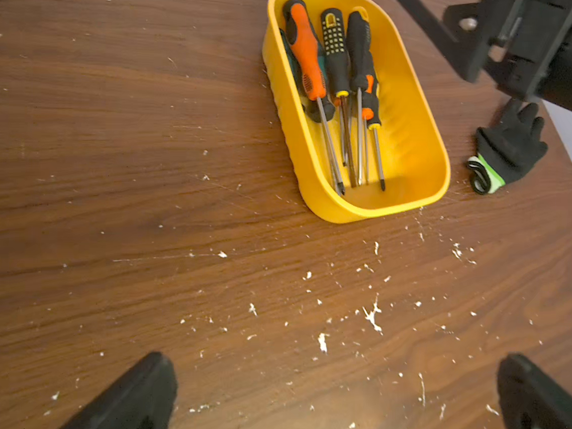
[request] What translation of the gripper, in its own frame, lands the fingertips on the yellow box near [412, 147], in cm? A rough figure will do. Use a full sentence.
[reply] Using the gripper's own axes, the move from the fingertips to the yellow box near [412, 147] is 10 cm to the right, 7 cm down and 30 cm forward.
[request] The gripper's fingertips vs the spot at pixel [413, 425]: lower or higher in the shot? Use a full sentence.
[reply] In the shot, the gripper's fingertips appear higher than the spot at pixel [413, 425].
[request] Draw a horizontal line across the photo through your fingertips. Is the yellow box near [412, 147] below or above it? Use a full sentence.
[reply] The yellow box near [412, 147] appears above the fingertips in the photo.
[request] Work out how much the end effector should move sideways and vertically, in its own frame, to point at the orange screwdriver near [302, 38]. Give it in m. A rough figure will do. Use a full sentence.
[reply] The in-plane displacement from the gripper axis to the orange screwdriver near [302, 38] amounts to 0.03 m to the left and 0.04 m up.
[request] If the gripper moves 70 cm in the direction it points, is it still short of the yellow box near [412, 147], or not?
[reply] no
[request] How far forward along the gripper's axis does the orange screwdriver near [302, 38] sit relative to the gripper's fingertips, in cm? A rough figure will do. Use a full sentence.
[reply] For the fingertips to be even with the orange screwdriver near [302, 38], the arm must advance 31 cm.
